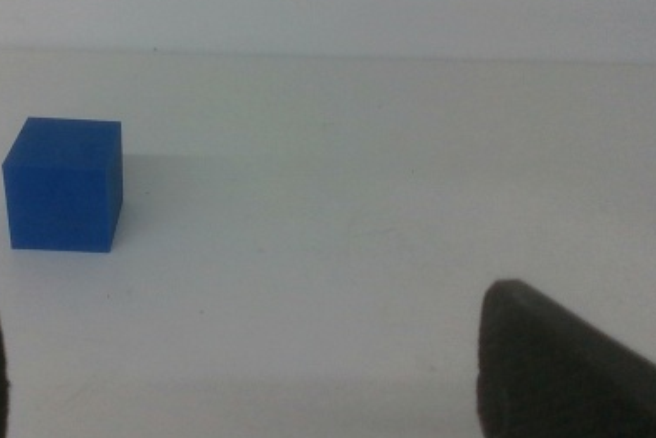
In image terms, is the blue cube seen at 63,163 left of the end effector? yes
How far ahead, along the approach direction, is the blue cube seen at 63,163 from the gripper fingers? Measure in inches. Number only. 10.1
